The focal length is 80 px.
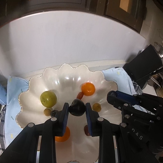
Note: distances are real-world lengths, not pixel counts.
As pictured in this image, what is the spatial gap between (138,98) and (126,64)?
0.318 metres

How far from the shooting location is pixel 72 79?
0.263 m

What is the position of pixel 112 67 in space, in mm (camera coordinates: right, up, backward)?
(156, 69, -361)

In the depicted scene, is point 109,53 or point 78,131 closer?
point 78,131

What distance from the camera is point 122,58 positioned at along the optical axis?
38.1 centimetres

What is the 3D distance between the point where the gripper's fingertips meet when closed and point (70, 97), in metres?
0.117

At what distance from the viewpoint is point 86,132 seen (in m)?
0.163

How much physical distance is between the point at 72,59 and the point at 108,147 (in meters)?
0.266

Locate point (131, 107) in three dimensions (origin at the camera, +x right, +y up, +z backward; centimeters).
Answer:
(7.5, -3.8, -9.2)

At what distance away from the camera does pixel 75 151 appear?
120mm

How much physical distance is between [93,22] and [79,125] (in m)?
0.305

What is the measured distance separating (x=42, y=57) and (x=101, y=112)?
9.69 inches

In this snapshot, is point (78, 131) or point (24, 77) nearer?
point (78, 131)

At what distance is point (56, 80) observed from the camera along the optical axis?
0.245 metres

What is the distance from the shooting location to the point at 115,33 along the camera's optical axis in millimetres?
241

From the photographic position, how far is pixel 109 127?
0.061 m

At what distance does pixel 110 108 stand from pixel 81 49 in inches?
8.43

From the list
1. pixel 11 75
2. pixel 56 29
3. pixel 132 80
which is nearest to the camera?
pixel 56 29

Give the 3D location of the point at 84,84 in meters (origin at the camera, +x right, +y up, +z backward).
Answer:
(0.009, -0.010, -0.239)

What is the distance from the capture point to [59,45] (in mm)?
206

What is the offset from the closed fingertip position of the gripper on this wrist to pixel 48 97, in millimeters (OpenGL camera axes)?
(-78, 1, -55)

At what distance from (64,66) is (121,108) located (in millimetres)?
211

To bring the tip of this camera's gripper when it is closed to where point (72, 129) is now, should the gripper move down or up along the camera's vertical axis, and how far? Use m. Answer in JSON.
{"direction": "down", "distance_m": 0.085}

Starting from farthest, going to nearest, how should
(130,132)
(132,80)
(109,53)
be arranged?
1. (132,80)
2. (109,53)
3. (130,132)

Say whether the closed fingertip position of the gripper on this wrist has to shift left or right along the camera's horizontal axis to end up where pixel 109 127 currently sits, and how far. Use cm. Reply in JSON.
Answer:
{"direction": "right", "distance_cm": 3.6}

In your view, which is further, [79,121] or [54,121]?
[79,121]

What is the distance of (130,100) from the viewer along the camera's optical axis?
0.413 ft
